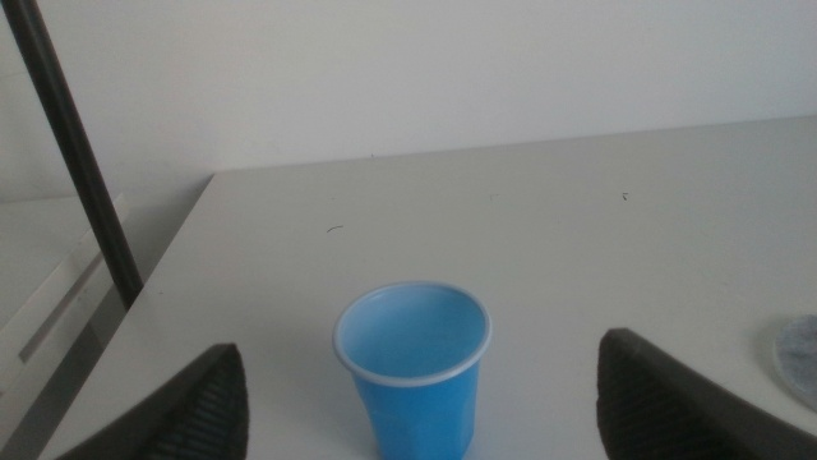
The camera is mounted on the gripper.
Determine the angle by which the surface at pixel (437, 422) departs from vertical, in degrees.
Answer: 8°.
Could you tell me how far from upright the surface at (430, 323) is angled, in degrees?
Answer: 8°.
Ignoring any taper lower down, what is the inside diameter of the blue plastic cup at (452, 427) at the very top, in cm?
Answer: 6.5 cm.
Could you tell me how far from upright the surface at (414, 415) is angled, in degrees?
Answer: 7°.
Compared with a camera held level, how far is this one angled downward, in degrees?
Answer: 30°.
